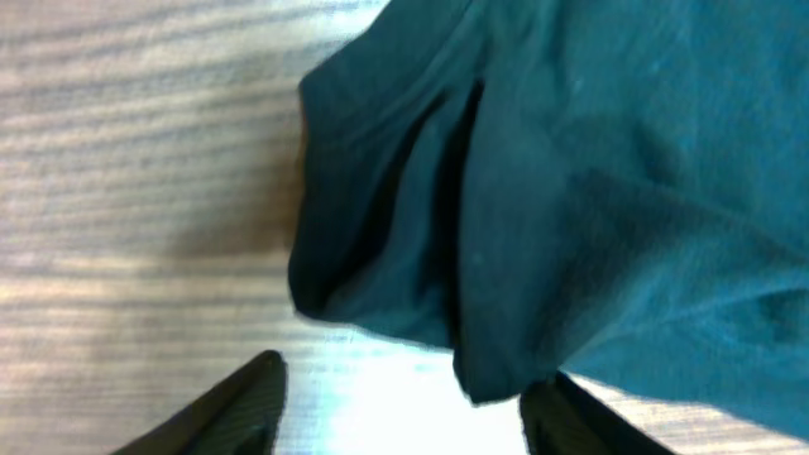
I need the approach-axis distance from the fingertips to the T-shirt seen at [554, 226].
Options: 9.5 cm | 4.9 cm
4.9 cm

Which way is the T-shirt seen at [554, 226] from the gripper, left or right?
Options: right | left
right

